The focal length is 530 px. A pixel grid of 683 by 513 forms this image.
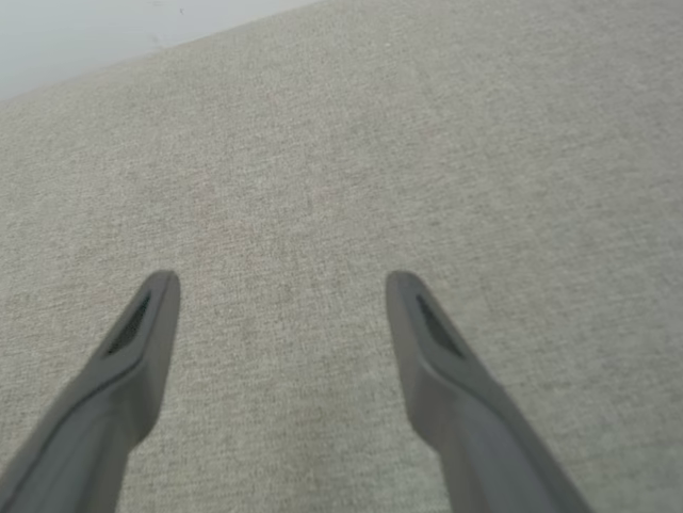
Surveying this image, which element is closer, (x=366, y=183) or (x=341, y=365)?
(x=341, y=365)

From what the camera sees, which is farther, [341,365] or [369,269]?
[369,269]

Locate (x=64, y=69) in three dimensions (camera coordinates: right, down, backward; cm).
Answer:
(-30.4, -20.7, -53.7)

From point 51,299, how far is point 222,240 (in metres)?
0.08

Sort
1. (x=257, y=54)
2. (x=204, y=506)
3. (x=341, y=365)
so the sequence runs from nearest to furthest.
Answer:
(x=204, y=506)
(x=341, y=365)
(x=257, y=54)

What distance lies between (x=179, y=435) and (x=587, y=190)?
170mm

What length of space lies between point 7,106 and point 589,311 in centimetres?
41.1

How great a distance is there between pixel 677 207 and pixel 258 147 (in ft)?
0.56

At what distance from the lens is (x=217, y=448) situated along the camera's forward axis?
0.16m

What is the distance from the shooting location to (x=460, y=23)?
30.0 cm

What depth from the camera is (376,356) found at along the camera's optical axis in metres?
0.17

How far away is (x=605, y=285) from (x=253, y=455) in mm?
124

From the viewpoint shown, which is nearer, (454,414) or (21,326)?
(454,414)

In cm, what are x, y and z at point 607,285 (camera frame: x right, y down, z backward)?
(8.5, 0.9, -17.7)

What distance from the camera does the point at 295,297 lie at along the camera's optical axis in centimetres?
19.0

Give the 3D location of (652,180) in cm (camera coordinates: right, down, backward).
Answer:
(11.3, -2.8, -20.2)

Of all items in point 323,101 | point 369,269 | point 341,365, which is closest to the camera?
point 341,365

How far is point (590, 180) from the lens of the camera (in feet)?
0.68

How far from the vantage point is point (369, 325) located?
7.03 inches

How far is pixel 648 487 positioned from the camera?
139mm

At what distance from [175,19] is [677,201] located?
1.622 feet

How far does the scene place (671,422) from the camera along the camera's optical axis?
14.9cm

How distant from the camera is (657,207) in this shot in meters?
0.20
